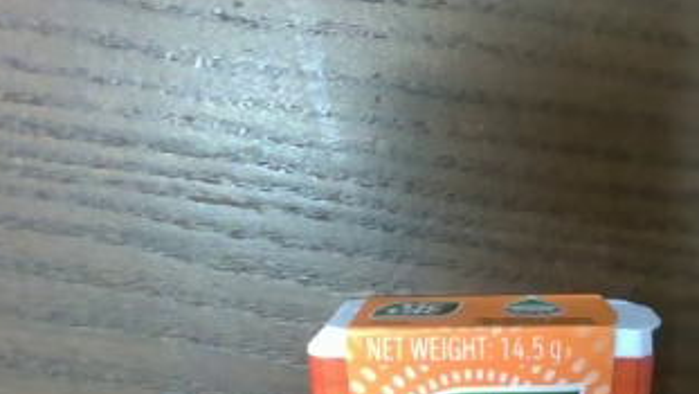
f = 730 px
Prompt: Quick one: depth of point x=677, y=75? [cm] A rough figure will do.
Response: Around 9 cm

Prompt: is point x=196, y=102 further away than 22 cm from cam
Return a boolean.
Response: False

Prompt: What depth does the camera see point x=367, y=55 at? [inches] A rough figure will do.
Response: Around 4 in

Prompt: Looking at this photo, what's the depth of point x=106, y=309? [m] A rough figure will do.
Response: Around 0.10 m

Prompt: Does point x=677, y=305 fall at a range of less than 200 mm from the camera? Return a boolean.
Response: True

